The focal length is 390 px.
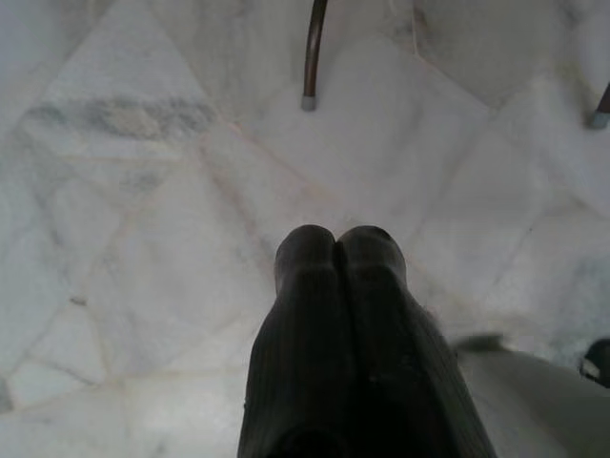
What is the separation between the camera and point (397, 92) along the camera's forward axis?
2.116 ft

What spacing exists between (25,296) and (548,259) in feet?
2.913

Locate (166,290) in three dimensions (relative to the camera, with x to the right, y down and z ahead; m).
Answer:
(-0.241, 0.107, 0.671)

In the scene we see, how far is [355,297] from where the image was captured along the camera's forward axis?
0.221ft

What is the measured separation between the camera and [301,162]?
653 millimetres

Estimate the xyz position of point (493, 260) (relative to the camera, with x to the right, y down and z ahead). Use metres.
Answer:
(0.289, 0.050, 0.607)

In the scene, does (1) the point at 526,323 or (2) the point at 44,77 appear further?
(2) the point at 44,77

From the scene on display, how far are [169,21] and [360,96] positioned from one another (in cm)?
37.8

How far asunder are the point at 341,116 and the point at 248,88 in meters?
0.170

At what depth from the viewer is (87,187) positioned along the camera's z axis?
27.85 inches

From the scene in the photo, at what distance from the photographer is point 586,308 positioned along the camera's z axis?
586 millimetres

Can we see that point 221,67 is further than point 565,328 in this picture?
Yes

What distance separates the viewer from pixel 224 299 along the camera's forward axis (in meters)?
0.657

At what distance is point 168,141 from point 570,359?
2.406ft

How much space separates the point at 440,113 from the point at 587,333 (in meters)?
0.402

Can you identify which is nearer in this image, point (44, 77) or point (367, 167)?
point (367, 167)

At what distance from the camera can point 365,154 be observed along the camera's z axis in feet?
2.104

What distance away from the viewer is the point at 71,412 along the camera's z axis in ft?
2.220

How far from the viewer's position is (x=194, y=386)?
65.3cm

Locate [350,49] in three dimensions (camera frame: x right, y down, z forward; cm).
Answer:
(7.3, -30.1, 66.1)

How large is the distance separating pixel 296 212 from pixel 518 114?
0.385 metres
